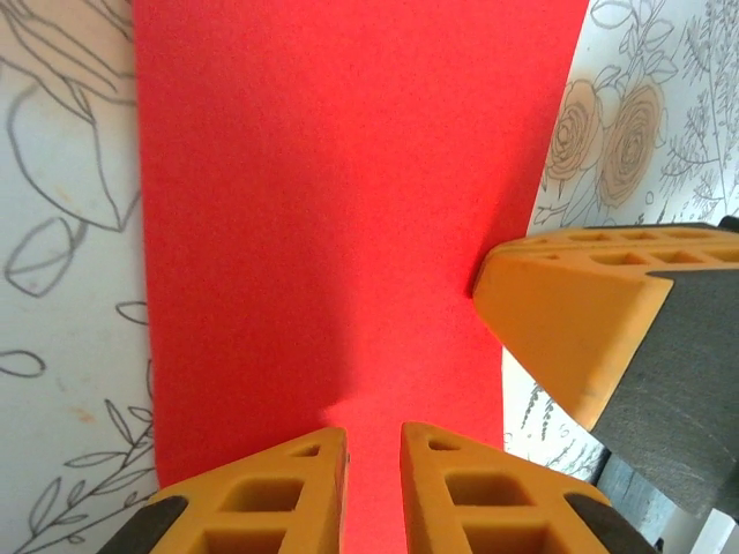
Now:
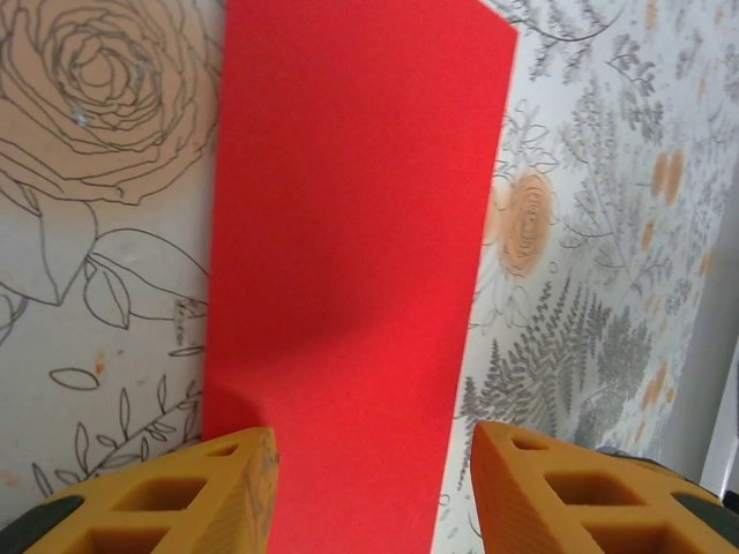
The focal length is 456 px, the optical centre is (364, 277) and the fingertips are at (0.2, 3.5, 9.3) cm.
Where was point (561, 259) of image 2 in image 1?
[659, 188]
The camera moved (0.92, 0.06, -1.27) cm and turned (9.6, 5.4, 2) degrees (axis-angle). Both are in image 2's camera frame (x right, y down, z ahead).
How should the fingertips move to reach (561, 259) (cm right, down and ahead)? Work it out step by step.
Match in image 1: (659, 188)
Lens distortion: small
Corrected for the turn = (659, 188) rotated by (-9.6, -5.4, -2) degrees = (595, 259)
Shift in x = 595 - 561 = 34 px
Pixels from centre = 595 - 364 = 231 px
Depth = (focal length × move right - pixels from centre × move ahead) / shift = (456 × 0.92 - 231 × (-1.27)) / 34 = (419.52 - (-293.37)) / 34 = 712.89 / 34 = 21.0 cm
Right of the camera = (x - centre x) × depth / focal length = (561 - 364) × 21.0 / 456 = 9.1 cm
Down from the camera = (y - centre y) × depth / focal length = (259 - 277) × 21.0 / 456 = -0.8 cm
From the fingertips = (right, down, depth) - fingertips = (9.1, -0.8, 21.0) - (0.2, 3.5, 9.3) = (8.9, -4.3, 11.7) cm
Would the fingertips close on that exact spot? no
